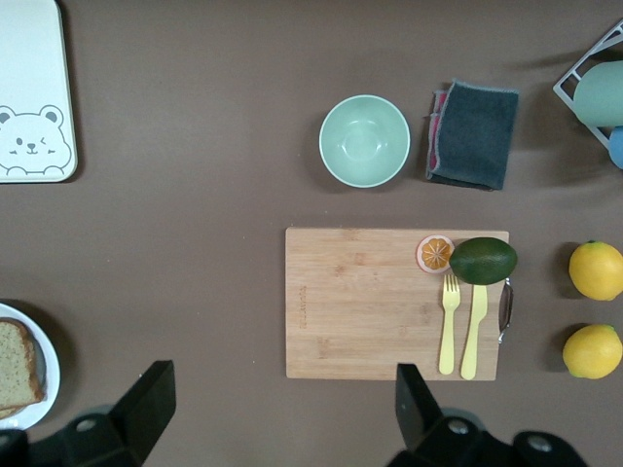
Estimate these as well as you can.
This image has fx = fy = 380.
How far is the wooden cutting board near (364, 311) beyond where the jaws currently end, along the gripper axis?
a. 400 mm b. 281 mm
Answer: a
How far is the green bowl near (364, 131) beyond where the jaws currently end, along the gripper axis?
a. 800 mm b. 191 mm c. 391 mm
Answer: c
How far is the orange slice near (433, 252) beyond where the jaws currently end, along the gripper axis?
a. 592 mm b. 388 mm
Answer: b
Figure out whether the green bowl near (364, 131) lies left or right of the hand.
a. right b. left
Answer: a
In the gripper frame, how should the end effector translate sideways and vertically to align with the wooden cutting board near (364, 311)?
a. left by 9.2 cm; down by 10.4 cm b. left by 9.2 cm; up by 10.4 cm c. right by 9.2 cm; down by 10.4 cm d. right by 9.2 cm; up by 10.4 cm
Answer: c
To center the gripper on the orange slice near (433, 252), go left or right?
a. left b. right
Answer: b
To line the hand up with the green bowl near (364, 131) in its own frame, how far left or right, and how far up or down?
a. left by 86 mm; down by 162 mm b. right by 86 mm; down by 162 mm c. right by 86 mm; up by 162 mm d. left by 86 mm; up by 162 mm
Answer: c
